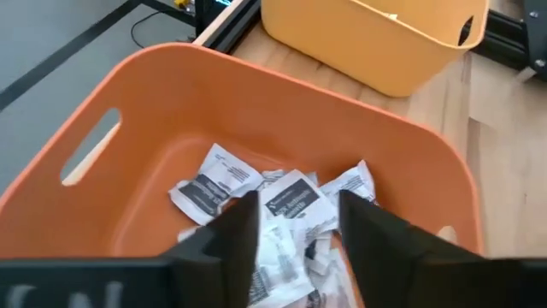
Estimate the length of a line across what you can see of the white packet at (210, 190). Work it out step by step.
Real size ≈ 5.3 cm
Edges: (187, 215), (240, 160)
Apparent size = √((240 - 187)² + (215 - 160)²) = 76 px
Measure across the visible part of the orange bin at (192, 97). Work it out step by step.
Real size ≈ 20.6 cm
Edges: (40, 151), (450, 146)
Apparent size = √((450 - 40)² + (151 - 146)²) = 410 px
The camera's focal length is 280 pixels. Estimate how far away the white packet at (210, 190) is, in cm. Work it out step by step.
Depth = focal length × real size / apparent size = 280 × 5.3 / 76 = 19.5 cm
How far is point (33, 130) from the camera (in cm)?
105.8
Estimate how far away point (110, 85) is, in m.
0.14
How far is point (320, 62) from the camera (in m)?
0.29
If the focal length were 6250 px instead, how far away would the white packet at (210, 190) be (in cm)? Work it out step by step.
Depth = focal length × real size / apparent size = 6250 × 5.3 / 76 = 435.9 cm
